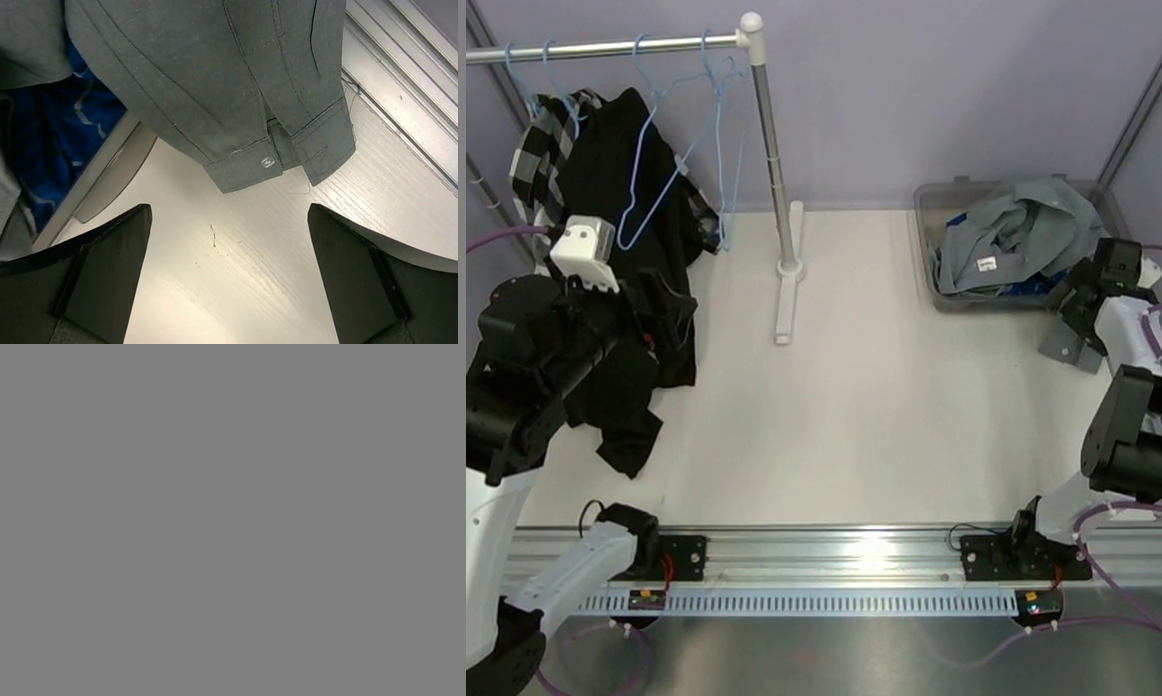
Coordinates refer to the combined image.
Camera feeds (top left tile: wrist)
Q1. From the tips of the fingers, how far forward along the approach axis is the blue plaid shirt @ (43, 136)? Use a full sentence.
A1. The axial distance from the jaws to the blue plaid shirt @ (43, 136) is 5.0 cm.

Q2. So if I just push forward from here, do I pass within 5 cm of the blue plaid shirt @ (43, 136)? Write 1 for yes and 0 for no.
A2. 0

